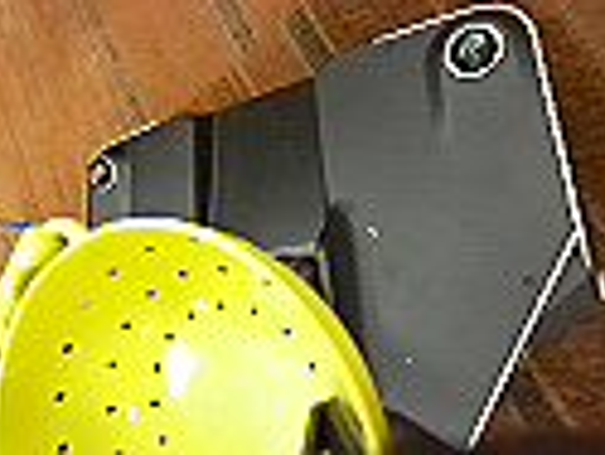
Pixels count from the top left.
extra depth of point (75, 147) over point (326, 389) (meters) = 0.972
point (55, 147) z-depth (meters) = 1.144
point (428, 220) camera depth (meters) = 0.428
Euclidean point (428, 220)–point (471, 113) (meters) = 0.109
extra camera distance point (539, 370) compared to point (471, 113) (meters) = 0.200
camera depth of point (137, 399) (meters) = 0.152
